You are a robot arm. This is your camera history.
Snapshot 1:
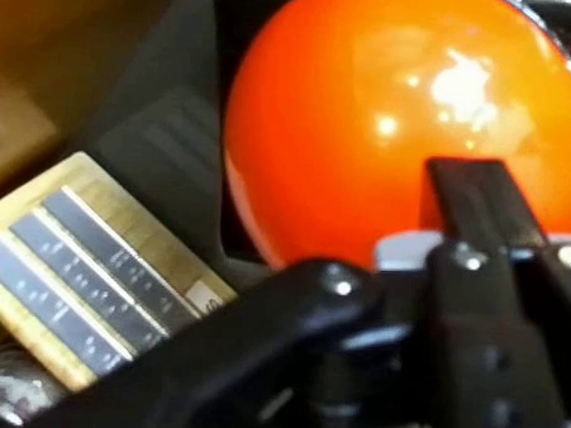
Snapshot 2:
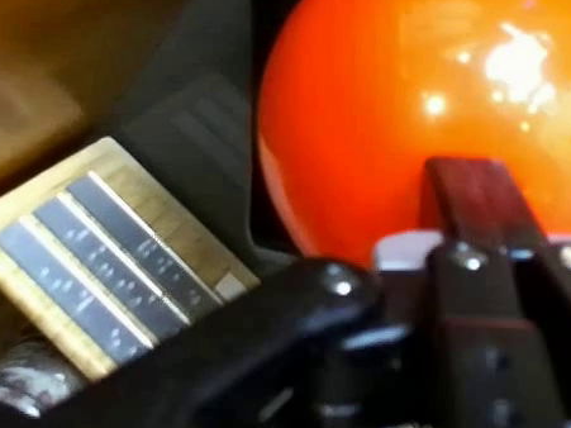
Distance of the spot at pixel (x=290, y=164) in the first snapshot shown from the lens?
19.5 centimetres

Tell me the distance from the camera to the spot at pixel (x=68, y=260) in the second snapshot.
30.0 centimetres

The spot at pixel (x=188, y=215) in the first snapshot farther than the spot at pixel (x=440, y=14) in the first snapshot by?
17.7 centimetres

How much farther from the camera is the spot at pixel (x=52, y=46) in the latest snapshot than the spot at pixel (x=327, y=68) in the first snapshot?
4.7 centimetres

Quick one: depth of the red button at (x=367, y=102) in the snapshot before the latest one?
18.6 centimetres

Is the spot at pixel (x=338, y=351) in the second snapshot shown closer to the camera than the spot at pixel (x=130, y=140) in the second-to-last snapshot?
yes

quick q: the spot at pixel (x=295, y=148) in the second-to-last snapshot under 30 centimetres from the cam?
yes

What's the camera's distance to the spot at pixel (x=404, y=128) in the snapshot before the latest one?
18.3 centimetres

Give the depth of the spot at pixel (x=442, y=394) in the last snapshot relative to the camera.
9.6 centimetres

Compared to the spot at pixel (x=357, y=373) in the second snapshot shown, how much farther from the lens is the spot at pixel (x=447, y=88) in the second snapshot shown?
4.7 centimetres

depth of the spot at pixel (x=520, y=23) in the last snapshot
17.1 centimetres

